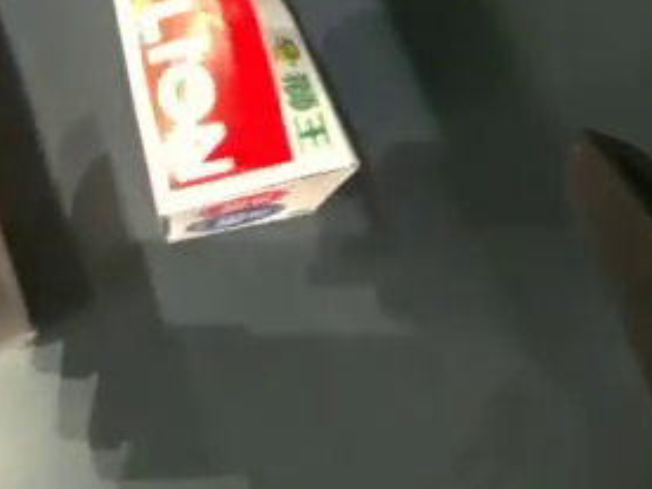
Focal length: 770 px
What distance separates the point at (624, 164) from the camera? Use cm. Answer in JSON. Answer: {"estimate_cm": 11.4}
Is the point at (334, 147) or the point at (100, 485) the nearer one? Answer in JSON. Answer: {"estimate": "point at (334, 147)"}
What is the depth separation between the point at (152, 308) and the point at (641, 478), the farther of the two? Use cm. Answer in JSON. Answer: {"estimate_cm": 3.4}
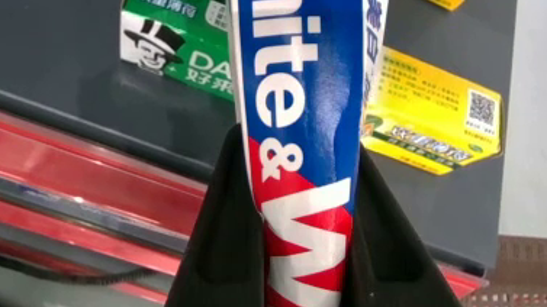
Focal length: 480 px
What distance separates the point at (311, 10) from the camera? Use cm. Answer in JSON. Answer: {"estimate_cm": 7.6}
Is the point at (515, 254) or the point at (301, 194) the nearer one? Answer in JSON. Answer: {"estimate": "point at (301, 194)"}
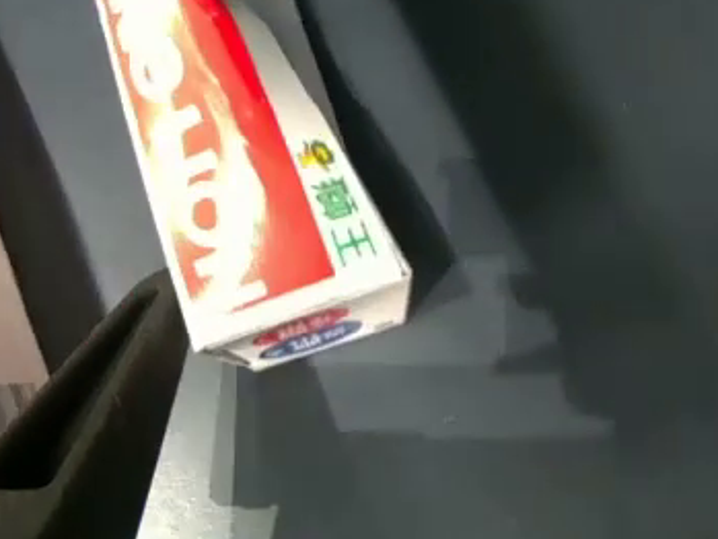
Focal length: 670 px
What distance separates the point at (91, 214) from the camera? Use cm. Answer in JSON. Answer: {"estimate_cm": 17.5}
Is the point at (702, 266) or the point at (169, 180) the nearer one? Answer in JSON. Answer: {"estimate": "point at (169, 180)"}
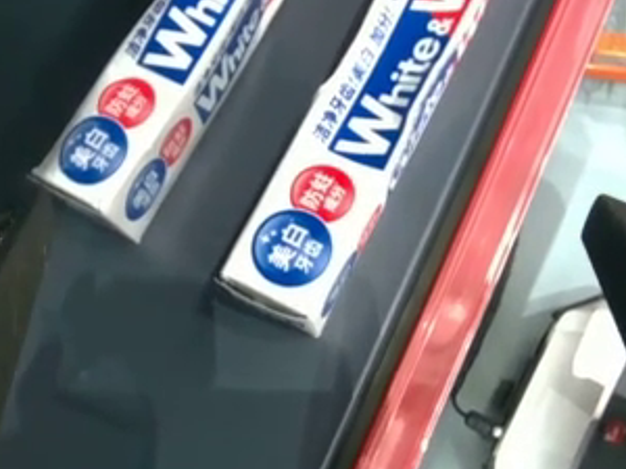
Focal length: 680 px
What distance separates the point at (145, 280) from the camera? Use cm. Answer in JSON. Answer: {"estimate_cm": 29.3}
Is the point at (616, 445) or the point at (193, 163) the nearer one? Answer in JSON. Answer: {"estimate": "point at (193, 163)"}
